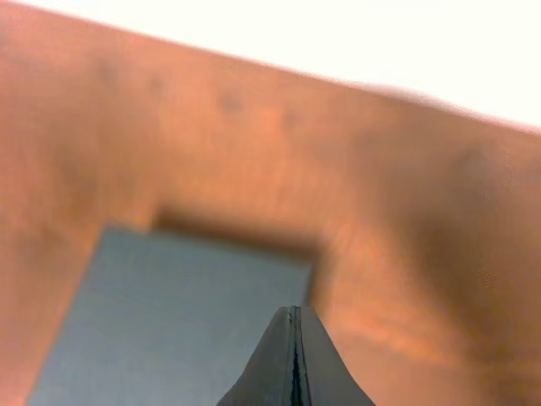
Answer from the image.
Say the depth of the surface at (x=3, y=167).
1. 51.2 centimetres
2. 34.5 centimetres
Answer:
1
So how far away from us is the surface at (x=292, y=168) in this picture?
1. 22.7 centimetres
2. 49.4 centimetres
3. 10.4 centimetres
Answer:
2
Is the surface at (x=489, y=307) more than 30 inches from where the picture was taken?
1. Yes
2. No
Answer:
2
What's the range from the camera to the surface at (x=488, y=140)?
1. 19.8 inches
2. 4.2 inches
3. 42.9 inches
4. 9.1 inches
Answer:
1
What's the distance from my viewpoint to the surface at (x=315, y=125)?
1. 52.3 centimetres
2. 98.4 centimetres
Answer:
1
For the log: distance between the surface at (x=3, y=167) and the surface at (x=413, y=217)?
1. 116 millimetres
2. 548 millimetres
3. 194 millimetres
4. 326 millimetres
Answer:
2
